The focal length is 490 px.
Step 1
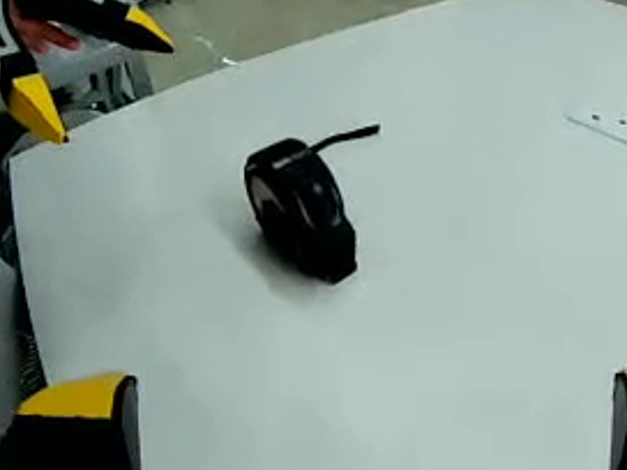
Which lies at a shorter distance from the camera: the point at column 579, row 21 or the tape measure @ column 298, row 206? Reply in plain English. The tape measure @ column 298, row 206, it seems.
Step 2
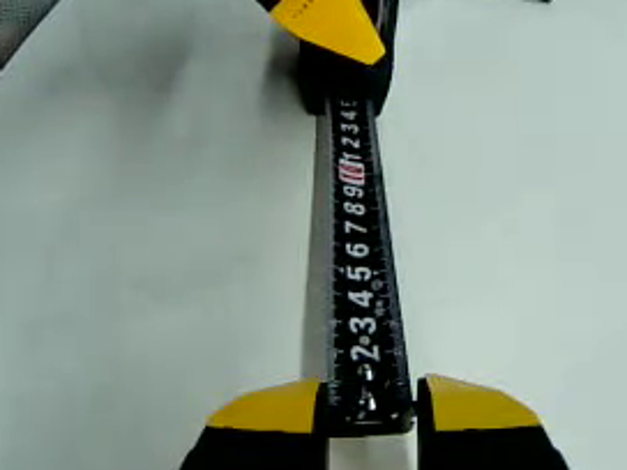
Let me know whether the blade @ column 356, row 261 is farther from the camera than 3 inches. yes
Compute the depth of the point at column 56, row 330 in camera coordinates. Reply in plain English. Roughly 6.5 inches.
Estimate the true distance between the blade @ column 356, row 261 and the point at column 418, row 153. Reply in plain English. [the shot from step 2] Close to 3.2 inches.
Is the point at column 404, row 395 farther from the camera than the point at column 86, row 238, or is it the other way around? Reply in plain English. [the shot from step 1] the point at column 86, row 238
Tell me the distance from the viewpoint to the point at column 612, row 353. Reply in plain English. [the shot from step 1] The depth is 10.5 inches.
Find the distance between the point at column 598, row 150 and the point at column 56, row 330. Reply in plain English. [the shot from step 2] Estimated: 10.1 inches.
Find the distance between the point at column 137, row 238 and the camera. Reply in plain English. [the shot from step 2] That's 7.5 inches.
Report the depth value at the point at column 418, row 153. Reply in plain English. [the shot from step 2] Roughly 8.4 inches from the viewpoint.
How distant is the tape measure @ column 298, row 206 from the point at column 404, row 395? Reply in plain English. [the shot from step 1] That's roughly 5.5 inches.
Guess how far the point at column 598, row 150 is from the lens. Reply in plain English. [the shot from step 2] It's roughly 8.4 inches from the lens.
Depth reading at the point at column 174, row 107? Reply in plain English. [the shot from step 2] 9.3 inches from the camera.
